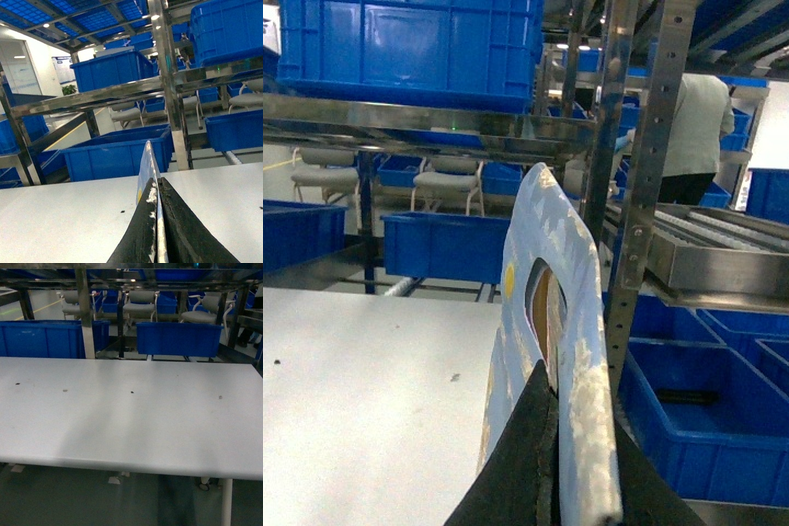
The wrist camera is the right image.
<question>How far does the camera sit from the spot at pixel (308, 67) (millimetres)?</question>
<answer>687 millimetres</answer>
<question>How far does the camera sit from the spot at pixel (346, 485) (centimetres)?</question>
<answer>42.7 centimetres</answer>
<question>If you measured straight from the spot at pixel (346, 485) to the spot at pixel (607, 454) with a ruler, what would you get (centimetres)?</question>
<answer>45.1 centimetres</answer>
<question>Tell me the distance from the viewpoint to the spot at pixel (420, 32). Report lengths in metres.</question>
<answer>0.686 metres</answer>
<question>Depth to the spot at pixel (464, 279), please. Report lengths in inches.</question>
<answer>49.1 inches</answer>
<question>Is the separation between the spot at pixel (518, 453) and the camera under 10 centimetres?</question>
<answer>Yes</answer>
